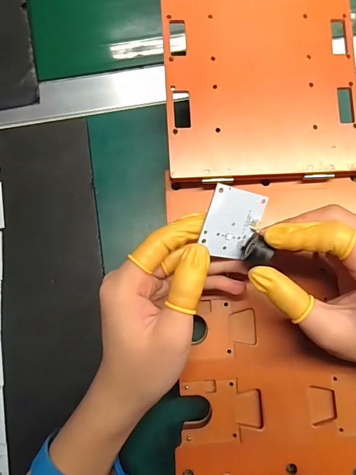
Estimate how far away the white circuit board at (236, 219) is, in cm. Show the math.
Edges: (233, 186), (233, 259)
Physical span ≈ 4.8 cm
Apparent span = 259 - 186 = 73 px
Focal length ≈ 360 px
Distance from the camera = focal length * physical span / apparent span = 360 * 4.8 / 73 = 23.7 cm
